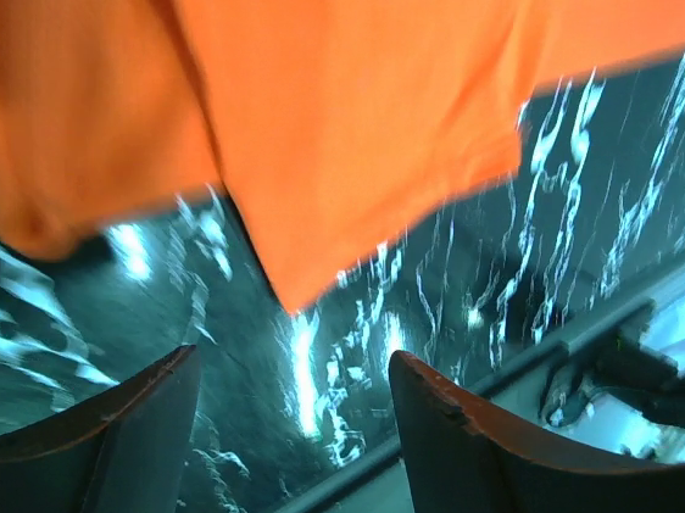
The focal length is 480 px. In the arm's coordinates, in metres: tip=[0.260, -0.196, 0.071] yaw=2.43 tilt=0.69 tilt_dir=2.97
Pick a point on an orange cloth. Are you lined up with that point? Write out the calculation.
Orange cloth: pixel (343, 116)
Spot straight below the gripper: (205, 278)
Gap right in the picture ≈ 0.060 m
Gap up in the picture ≈ 0.059 m
Picture right, in the arm's axes = (cos(yaw), sin(yaw)) = (cos(2.43), sin(2.43)) = (-0.757, 0.653)
Picture up, in the arm's axes = (-sin(yaw), cos(yaw)) = (-0.653, -0.757)
Move = gap right × picture right + gap up × picture up = 0.060 × (-0.757, 0.653) + 0.059 × (-0.653, -0.757) = (-0.084, -0.005) m
New position = tip + move = (0.260, -0.196) + (-0.084, -0.005) = (0.176, -0.201) m
Distance to move = √((-0.084)² + (-0.005)²) = 0.084 m
Lined up (within 0.02 m)? 0.084 ≥ 0.02, so no
